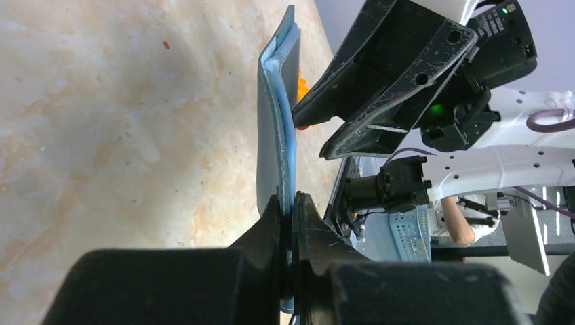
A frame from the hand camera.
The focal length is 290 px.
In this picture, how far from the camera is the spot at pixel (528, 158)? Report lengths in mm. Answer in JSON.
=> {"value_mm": 416}
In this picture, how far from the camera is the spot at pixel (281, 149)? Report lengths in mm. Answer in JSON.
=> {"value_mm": 114}
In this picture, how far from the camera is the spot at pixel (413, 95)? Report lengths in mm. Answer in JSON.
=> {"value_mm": 214}
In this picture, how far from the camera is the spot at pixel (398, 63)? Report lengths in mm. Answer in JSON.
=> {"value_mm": 215}
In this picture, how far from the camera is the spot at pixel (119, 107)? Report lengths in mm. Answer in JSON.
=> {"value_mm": 196}
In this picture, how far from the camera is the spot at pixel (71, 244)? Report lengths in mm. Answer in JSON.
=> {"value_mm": 158}
